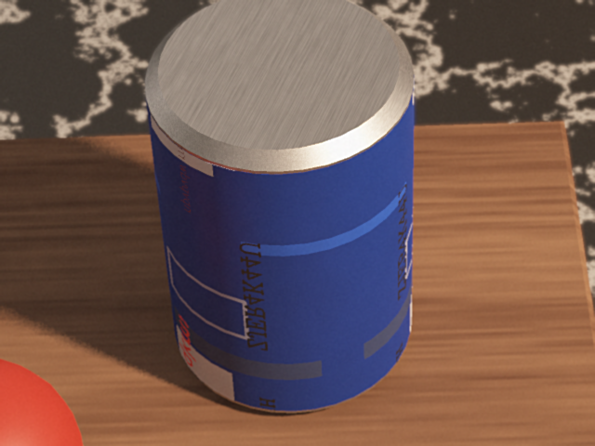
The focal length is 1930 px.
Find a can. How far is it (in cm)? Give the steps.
Location: (285, 197)
Edges: (159, 206), (412, 206)
Size in pixels = 412 − 159 = 253 px
Real size ≈ 7.2 cm
Distance from the camera = focal length × real size ÷ size in pixels = 1930 × 7.2 ÷ 253 = 54.9 cm
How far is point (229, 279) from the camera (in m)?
0.54
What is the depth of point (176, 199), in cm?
53.1
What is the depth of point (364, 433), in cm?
57.5
